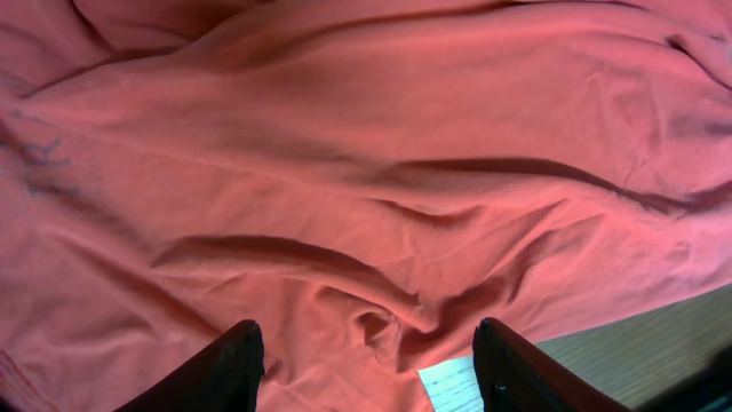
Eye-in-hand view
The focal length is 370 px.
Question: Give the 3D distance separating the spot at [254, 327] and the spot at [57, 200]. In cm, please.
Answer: about 22 cm

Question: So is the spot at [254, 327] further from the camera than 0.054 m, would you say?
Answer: yes

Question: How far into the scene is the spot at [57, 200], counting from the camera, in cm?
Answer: about 23 cm

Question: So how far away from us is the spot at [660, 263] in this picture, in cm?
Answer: about 30 cm

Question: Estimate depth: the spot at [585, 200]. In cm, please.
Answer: about 27 cm

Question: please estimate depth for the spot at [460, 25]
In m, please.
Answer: about 0.25 m

